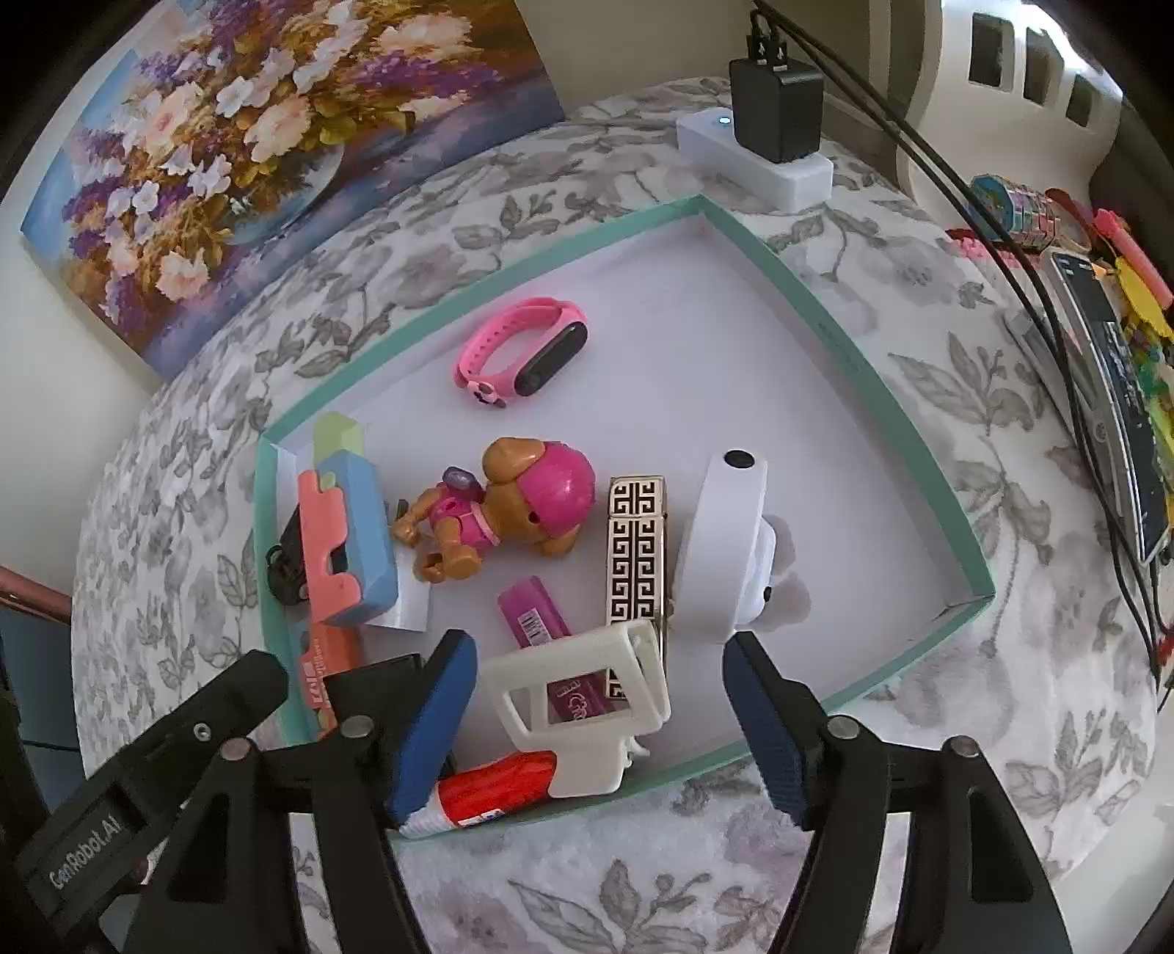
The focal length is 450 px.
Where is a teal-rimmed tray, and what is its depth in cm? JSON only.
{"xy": [980, 591], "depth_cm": 11.6}
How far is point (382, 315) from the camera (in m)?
0.262
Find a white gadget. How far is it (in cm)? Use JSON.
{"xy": [723, 544], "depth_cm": 12.0}
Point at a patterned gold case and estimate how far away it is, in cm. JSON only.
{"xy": [637, 544], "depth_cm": 15.7}
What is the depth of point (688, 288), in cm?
20.4
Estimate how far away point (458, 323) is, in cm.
21.7
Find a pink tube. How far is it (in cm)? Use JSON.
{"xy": [533, 621], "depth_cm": 16.4}
